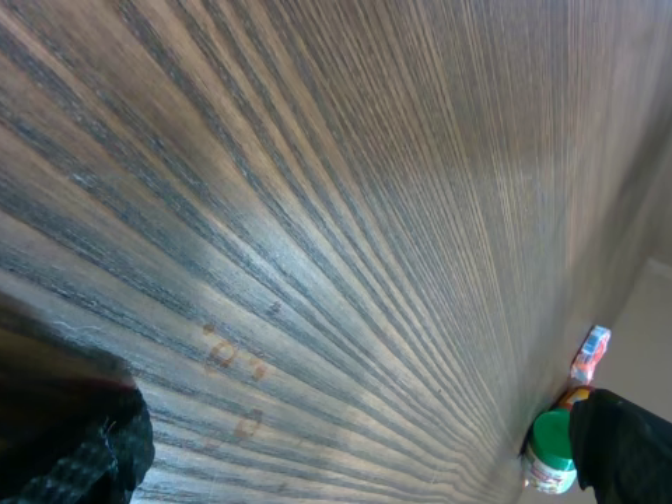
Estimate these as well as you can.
Q: Which of point (402, 289) and point (349, 41) is the camera farther from?
A: point (402, 289)
Q: How far into the scene is point (570, 360), counting from the camera?
A: 0.592 meters
Q: Estimate the distance that separates point (402, 289) and point (196, 434).
A: 0.085 meters
